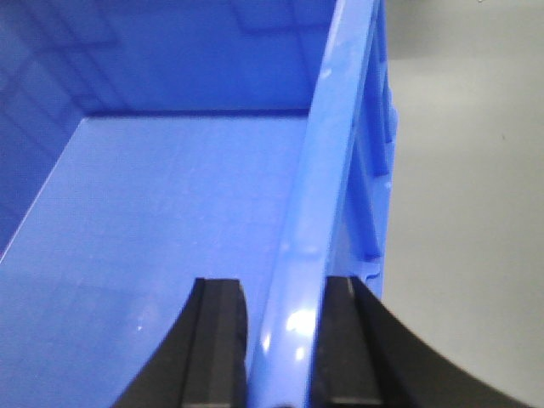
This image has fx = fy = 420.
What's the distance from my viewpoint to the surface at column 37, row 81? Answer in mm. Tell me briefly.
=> Looks like 369 mm.
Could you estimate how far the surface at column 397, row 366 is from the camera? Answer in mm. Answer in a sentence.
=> It's about 73 mm away.
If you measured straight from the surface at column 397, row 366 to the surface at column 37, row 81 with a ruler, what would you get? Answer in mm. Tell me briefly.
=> About 394 mm.
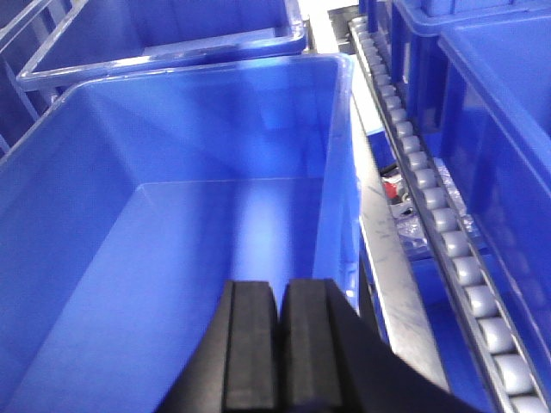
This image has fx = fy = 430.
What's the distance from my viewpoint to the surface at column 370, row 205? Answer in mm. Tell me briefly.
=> Looks like 492 mm.
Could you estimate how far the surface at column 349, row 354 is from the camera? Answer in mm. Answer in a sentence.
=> It's about 81 mm away.
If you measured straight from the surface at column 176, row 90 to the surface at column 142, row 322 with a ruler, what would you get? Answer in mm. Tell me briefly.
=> About 257 mm.
